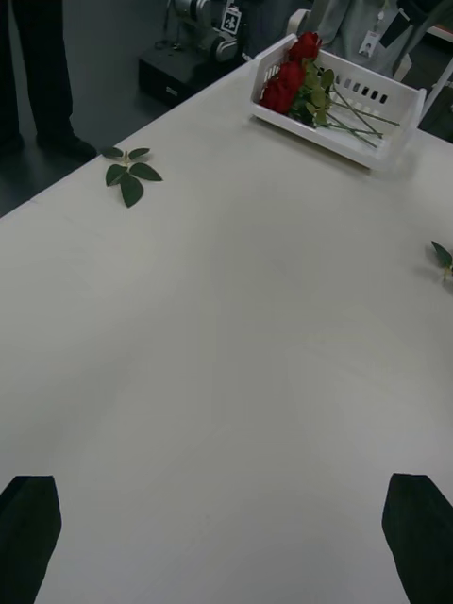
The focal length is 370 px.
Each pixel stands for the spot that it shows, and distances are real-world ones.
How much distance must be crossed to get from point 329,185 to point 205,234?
1.068 feet

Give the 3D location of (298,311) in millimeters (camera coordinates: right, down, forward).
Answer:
(108, 14, 537)

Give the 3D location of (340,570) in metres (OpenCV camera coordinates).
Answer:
(0.112, 0.259, 0.353)

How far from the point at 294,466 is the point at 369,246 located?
0.426 meters

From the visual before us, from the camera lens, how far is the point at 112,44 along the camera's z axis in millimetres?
2674

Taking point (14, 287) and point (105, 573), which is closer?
point (105, 573)

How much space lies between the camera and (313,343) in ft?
1.666

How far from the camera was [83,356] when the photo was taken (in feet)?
1.406

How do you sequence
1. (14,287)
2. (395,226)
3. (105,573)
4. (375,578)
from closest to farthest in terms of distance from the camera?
(105,573)
(375,578)
(14,287)
(395,226)

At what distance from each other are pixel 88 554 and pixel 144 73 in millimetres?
2580

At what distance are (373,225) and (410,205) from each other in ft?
0.467

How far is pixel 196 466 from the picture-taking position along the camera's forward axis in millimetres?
382

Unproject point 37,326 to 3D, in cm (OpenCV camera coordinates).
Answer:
(-22.3, 2.8, 43.9)

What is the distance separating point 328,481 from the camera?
401 millimetres

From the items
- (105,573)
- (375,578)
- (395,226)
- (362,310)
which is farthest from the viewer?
(395,226)

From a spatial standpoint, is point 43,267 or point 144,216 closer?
point 43,267

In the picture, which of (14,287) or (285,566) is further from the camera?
(14,287)

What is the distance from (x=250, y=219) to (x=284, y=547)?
475mm

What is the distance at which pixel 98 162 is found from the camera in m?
0.645

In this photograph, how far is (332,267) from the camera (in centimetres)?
61.0

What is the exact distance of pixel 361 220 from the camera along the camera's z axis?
0.709 metres

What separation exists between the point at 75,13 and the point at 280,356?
354.4 cm

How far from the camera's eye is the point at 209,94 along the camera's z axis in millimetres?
887
